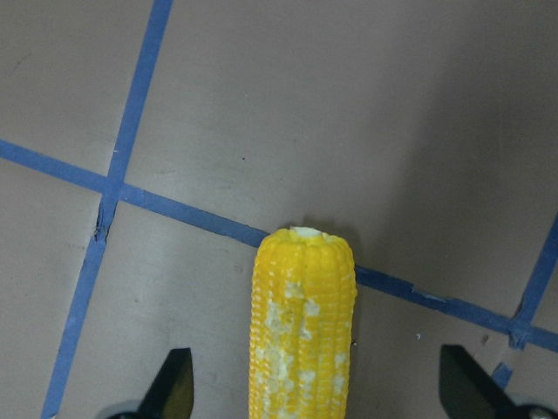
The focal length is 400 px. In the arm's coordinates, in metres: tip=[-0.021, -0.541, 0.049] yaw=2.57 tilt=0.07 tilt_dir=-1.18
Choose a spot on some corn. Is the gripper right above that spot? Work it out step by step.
Corn: at (302, 322)
Going straight down, the gripper lands at: (312, 336)
Error right in the image ≈ -0.004 m
Error up in the image ≈ 0.007 m
Image right, in the arm's axes = (cos(yaw), sin(yaw)) = (cos(2.57), sin(2.57)) = (-0.841, 0.541)
Image up, in the arm's axes = (-sin(yaw), cos(yaw)) = (-0.541, -0.841)
Move = error right × image right + error up × image up = -0.004 × (-0.841, 0.541) + 0.007 × (-0.541, -0.841) = (0.000, -0.008) m
Target = tip + move = (-0.021, -0.541) + (0.000, -0.008) = (-0.021, -0.549) m
Length of the move = √(0.000² + (-0.008)²) = 0.008 m
Lined up (within 0.02 m)? 0.008 < 0.02, so yes
